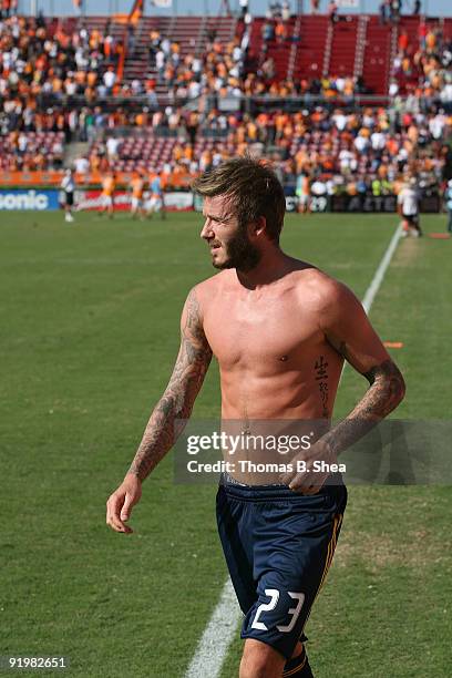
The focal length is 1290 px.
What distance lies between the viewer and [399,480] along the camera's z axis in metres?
6.77

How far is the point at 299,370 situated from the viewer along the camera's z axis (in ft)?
14.7

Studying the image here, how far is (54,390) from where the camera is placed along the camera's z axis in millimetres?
12812

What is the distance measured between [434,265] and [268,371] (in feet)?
78.2

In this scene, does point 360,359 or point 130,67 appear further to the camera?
point 130,67

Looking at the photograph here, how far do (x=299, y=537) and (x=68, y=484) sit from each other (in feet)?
15.9

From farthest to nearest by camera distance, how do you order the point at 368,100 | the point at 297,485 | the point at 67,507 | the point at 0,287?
the point at 368,100, the point at 0,287, the point at 67,507, the point at 297,485

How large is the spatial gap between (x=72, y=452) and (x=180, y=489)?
4.26ft

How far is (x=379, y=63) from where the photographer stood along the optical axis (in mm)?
67125

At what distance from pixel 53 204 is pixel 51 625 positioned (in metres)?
50.6

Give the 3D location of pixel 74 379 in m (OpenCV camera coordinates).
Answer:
(-1.57, 0.42, 13.41)

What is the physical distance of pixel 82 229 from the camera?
134 ft

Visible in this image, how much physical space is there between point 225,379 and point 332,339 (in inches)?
17.3

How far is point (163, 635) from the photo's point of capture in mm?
6105

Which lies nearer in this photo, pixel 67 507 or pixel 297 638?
pixel 297 638

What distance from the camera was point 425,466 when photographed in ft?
32.3

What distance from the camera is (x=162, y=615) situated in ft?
20.9

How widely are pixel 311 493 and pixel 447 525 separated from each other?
12.6 feet

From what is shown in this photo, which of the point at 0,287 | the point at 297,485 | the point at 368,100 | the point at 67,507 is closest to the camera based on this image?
the point at 297,485

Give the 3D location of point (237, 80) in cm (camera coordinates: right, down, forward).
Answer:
(58, -1293, 6469)

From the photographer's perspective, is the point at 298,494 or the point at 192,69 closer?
the point at 298,494

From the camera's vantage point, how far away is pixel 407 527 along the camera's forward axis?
26.0 feet

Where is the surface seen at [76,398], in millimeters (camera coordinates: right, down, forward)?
(-1425, 567, 12383)
